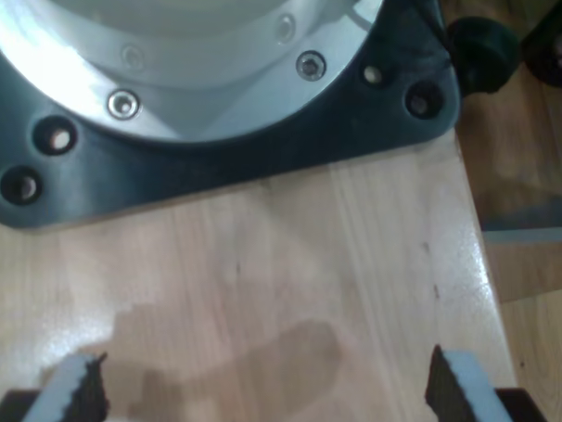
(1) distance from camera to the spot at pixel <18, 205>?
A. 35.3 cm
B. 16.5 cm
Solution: B. 16.5 cm
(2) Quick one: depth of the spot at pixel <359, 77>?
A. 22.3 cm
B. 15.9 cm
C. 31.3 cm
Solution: B. 15.9 cm
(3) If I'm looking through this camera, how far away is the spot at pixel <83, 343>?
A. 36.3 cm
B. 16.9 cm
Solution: B. 16.9 cm
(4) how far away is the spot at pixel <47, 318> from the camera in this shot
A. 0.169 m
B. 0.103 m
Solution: A. 0.169 m
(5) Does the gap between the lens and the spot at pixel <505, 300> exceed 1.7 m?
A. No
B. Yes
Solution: A. No
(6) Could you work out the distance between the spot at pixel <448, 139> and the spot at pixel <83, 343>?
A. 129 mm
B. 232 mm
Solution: A. 129 mm
